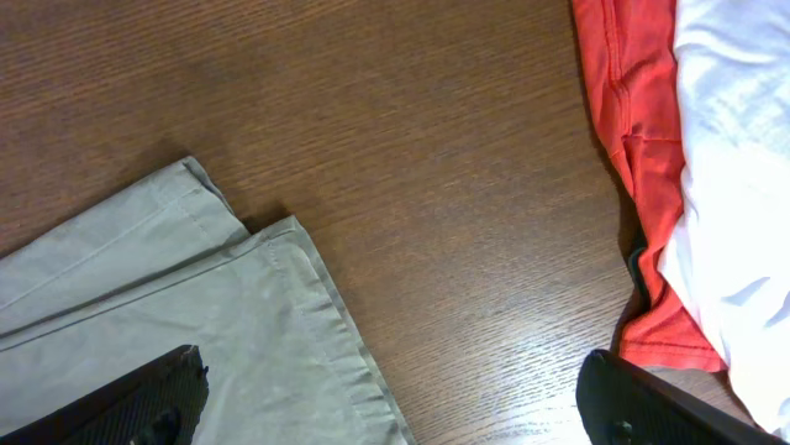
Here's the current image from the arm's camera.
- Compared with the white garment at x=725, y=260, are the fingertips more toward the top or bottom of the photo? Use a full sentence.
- The fingertips are closer to the bottom edge than the white garment at x=725, y=260.
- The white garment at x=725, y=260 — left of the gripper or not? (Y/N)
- N.
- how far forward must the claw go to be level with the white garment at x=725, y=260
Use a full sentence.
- Projected onto the approach axis, the distance from the fingertips to the white garment at x=725, y=260 comes to 13.1 centimeters.
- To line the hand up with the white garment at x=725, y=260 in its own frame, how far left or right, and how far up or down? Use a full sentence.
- The alignment correction needed for the white garment at x=725, y=260 in the end effector's frame is 19.4 centimeters to the right and 4.6 centimeters down.
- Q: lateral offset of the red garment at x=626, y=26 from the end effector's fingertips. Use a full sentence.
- The side offset from the fingertips to the red garment at x=626, y=26 works out to 13.1 centimeters to the right.
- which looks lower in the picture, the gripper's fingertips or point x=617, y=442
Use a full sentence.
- Point x=617, y=442 is lower in the picture.
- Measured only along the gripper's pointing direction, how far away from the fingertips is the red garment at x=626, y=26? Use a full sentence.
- The red garment at x=626, y=26 lies ahead of the gripper tips, along the gripper axis, by 17.8 centimeters.
